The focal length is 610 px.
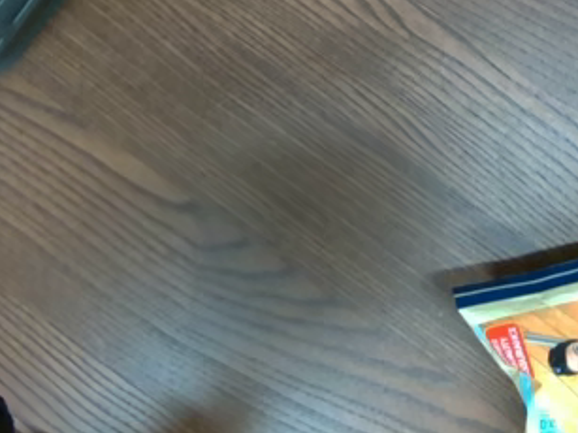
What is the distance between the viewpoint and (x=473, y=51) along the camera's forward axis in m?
0.330

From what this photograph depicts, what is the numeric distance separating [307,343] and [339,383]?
0.100 ft

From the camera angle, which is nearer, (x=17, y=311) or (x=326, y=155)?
(x=326, y=155)

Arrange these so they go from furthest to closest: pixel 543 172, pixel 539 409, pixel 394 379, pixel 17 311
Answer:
pixel 17 311 → pixel 394 379 → pixel 543 172 → pixel 539 409

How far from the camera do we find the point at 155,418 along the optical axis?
38.8cm

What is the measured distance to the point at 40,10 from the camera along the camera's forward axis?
13.69 inches

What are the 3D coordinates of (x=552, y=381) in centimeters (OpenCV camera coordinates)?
(12.6, 7.9, 28.4)

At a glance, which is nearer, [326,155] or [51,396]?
[326,155]

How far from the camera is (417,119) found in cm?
33.9

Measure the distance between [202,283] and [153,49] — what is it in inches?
5.51

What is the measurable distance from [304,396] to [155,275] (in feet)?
0.380

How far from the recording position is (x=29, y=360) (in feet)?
1.305

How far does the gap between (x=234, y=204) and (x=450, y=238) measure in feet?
0.416

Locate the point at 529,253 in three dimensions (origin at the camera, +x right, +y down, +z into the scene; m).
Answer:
(0.136, 0.021, 0.338)

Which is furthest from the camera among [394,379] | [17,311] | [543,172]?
[17,311]

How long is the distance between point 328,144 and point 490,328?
13.4 cm

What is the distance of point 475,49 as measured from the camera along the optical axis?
330 mm

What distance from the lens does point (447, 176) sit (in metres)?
0.340

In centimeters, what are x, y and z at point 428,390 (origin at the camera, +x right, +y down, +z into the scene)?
(8.3, 10.3, 35.6)

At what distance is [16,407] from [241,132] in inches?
9.13

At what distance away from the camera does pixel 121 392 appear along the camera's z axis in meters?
0.390

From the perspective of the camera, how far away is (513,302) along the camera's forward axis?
299mm

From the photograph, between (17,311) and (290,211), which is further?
(17,311)
